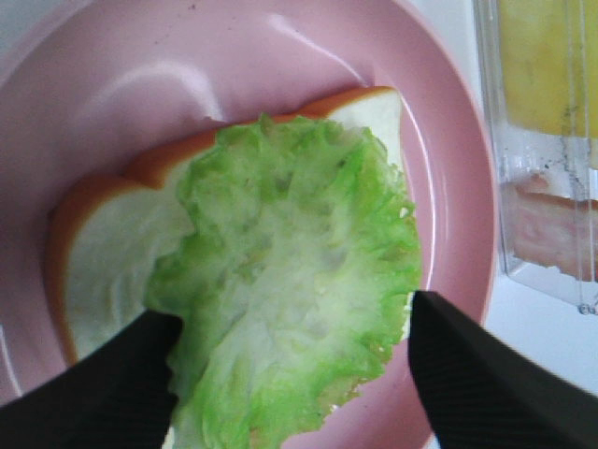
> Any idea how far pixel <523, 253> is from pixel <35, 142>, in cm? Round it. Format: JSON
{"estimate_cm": 25}
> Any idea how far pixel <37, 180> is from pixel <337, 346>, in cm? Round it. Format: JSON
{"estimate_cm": 11}
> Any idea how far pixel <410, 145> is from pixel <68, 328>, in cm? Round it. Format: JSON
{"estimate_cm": 15}
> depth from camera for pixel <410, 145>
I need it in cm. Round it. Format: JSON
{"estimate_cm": 20}
